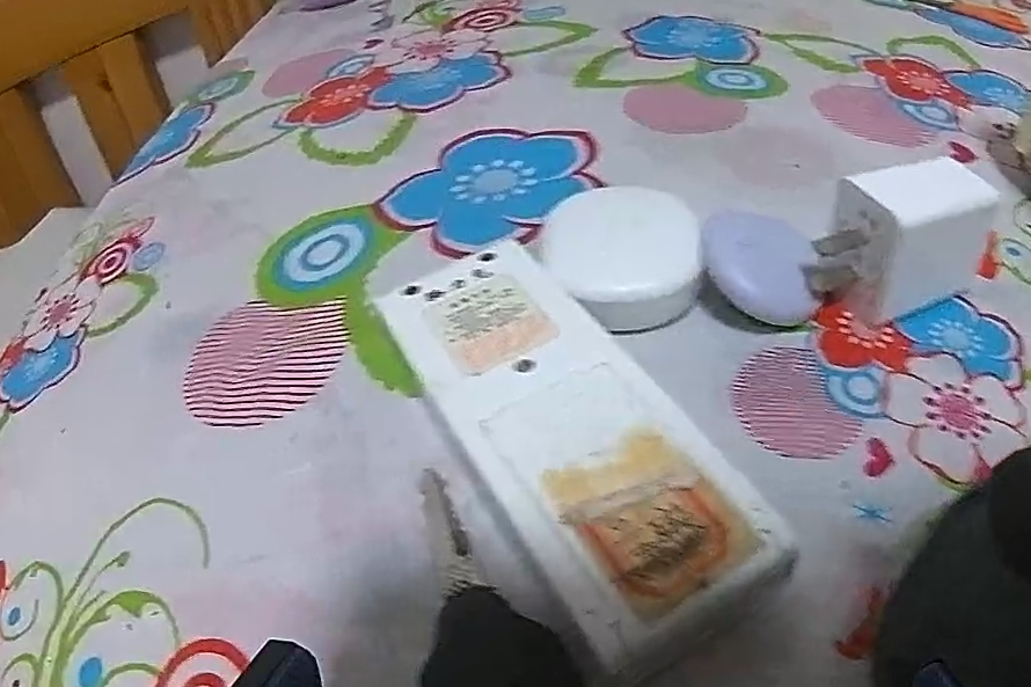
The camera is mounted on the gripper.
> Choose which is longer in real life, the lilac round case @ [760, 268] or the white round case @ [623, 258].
the white round case
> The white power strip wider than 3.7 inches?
no
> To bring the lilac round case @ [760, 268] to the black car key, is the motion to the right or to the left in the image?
left
